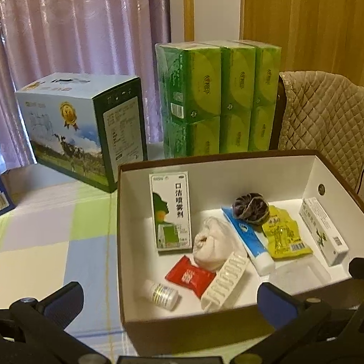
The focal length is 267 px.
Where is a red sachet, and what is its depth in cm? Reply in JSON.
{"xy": [190, 276], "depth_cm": 35.6}
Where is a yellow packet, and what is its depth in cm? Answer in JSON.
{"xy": [283, 233], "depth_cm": 40.9}
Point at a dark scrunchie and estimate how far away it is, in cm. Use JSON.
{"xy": [251, 206], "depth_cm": 41.6}
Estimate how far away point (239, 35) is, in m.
0.505
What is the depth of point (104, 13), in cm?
97.7
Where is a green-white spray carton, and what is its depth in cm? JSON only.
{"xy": [170, 212], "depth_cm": 38.4}
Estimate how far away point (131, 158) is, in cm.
53.0
